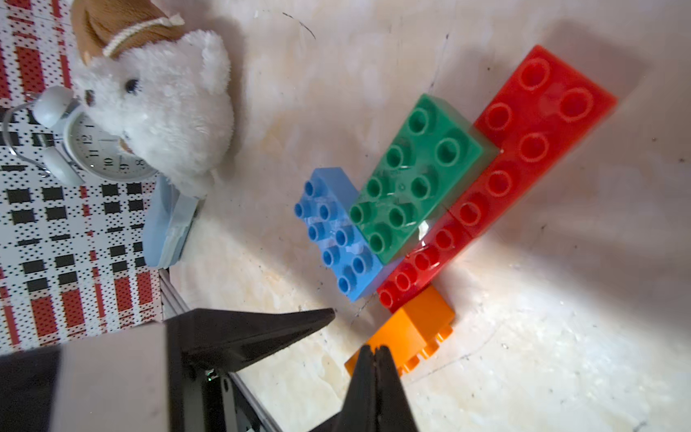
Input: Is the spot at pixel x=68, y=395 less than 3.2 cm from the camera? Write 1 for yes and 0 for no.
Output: 0
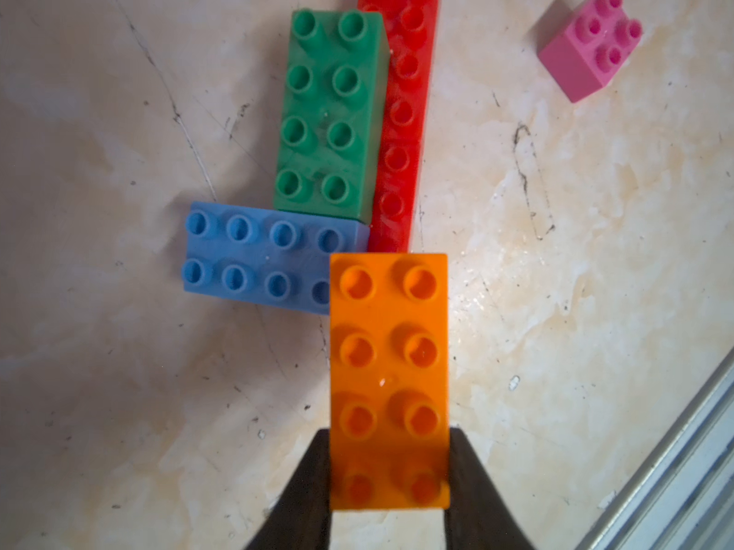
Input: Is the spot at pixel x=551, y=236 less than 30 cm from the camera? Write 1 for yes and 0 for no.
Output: 1
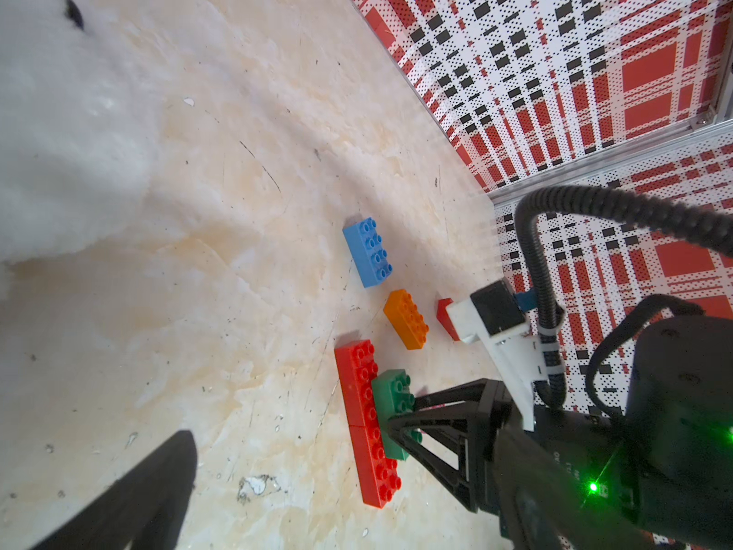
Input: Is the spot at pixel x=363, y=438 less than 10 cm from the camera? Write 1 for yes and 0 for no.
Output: 0
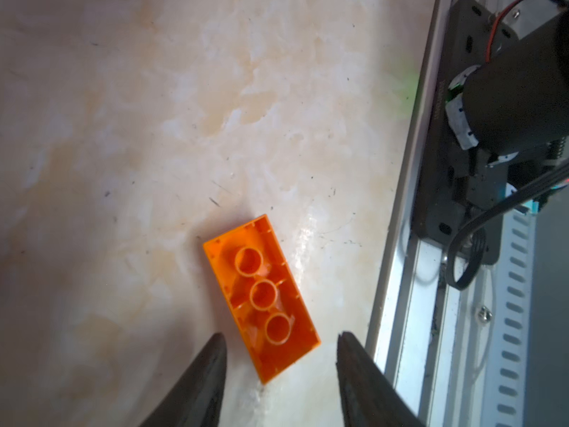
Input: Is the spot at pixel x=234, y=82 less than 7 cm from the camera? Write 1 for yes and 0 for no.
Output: 0
